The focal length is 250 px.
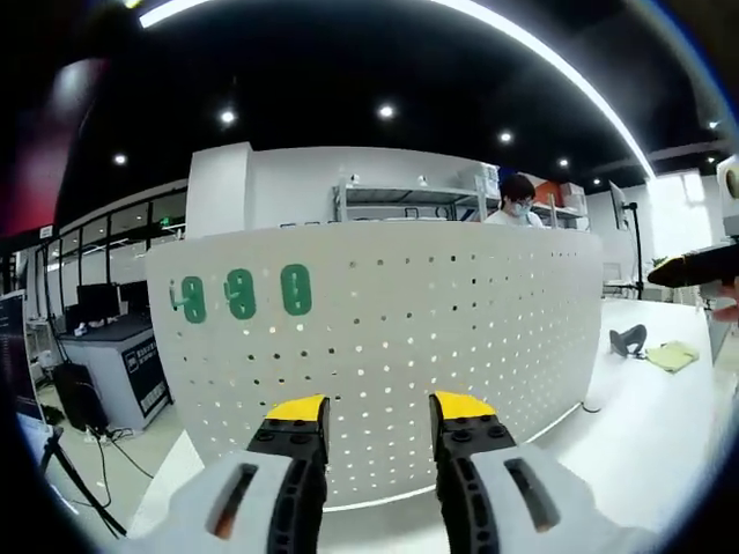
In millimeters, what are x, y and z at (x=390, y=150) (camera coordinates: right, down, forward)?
(257, -1611, 2827)

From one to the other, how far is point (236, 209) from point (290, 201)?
2.078 feet

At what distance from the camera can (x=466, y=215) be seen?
2988mm

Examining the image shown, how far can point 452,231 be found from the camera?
239 millimetres

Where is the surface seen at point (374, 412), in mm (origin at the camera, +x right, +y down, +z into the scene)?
(4, 141, 228)

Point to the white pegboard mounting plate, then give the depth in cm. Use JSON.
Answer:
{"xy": [438, 334], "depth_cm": 24.0}

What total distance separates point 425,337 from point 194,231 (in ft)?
8.61

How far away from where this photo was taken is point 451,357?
0.24m

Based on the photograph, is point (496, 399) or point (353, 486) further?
point (496, 399)

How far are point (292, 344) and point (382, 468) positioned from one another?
197 mm

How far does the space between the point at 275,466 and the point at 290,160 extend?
300.3 cm

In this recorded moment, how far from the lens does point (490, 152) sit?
3096 mm

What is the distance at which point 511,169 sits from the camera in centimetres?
343.0

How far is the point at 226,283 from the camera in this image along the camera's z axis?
19.4cm

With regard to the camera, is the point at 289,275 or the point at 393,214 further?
the point at 393,214

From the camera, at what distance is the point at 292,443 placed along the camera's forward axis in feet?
0.21

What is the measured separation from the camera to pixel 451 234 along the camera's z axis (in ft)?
0.78

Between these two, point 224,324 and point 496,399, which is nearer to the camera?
point 224,324

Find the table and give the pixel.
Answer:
(647,404)

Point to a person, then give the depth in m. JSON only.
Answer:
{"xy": [516, 198], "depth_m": 1.280}
